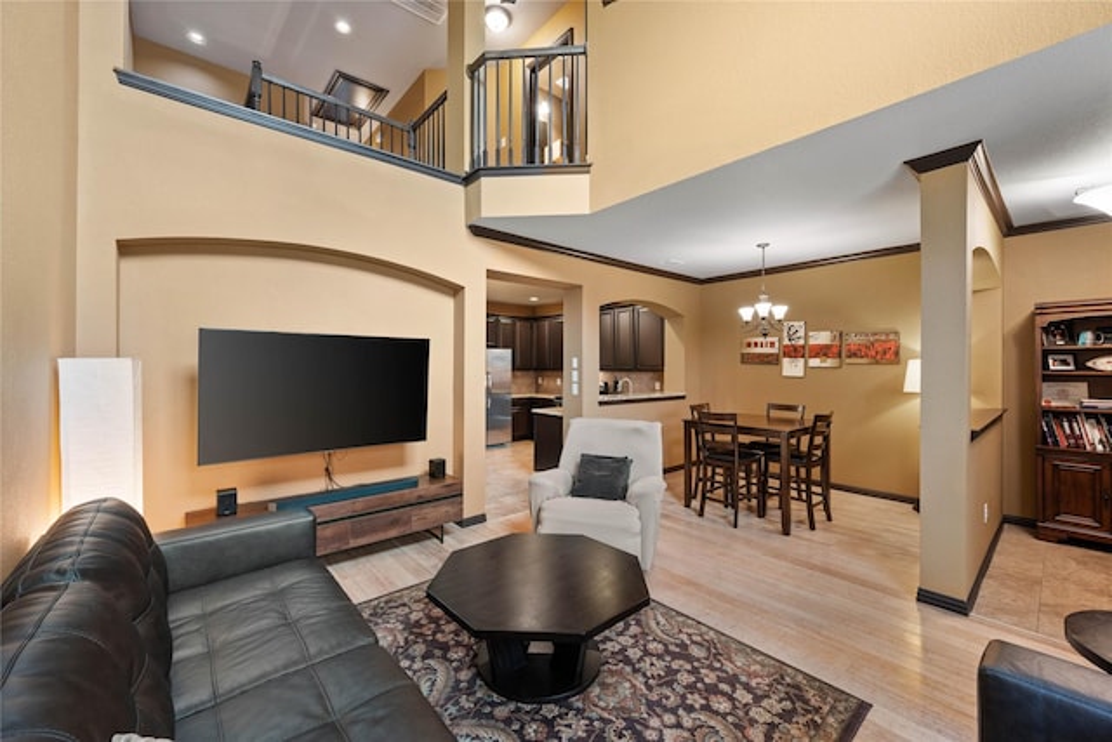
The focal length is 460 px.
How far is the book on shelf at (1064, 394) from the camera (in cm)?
380.5
